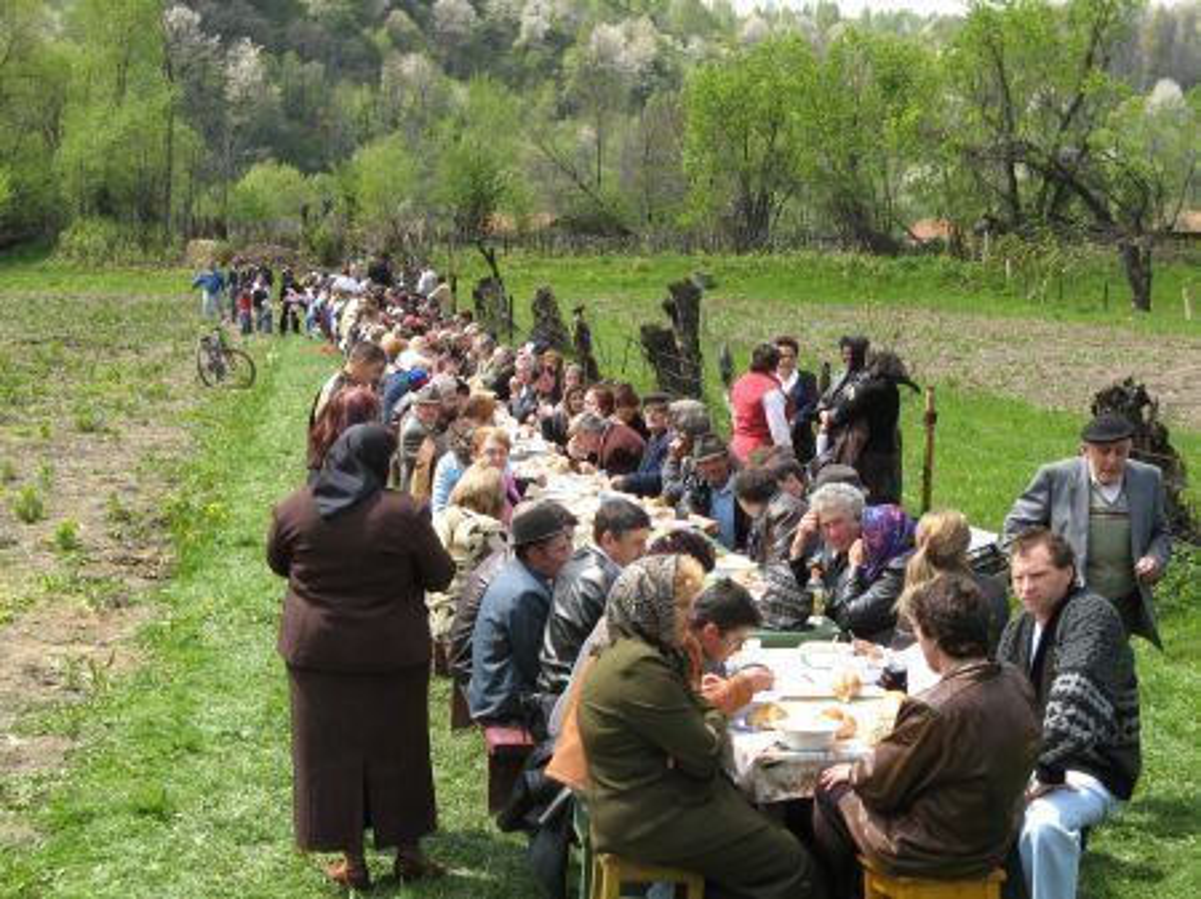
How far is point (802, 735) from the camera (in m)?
5.35
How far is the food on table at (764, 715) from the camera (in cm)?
560.5
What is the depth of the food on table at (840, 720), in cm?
558.2
